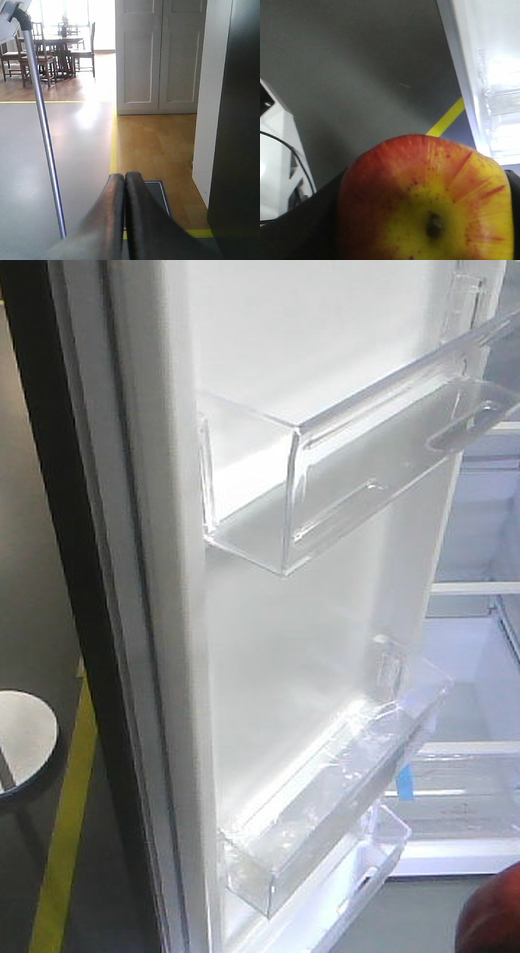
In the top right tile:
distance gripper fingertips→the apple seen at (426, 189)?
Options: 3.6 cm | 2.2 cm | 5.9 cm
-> 3.6 cm
